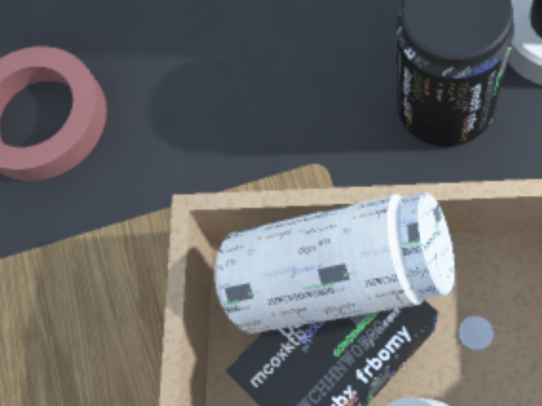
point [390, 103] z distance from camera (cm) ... 62.3
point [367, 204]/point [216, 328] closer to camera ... point [367, 204]
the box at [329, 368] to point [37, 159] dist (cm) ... 30.3
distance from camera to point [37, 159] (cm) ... 62.9
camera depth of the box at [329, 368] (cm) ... 48.5
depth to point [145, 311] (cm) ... 59.1
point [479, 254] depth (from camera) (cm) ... 56.1
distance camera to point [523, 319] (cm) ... 53.9
